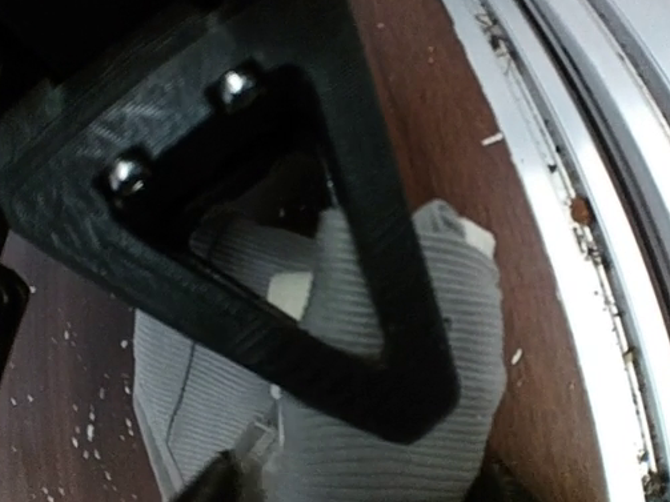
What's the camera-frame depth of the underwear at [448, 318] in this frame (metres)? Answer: 0.076
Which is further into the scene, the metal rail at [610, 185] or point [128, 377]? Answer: point [128, 377]
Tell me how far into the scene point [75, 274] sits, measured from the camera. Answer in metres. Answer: 0.196
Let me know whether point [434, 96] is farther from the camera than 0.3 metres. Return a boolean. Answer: False
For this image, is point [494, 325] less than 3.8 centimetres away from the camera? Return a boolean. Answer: False
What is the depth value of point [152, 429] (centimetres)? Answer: 13.7
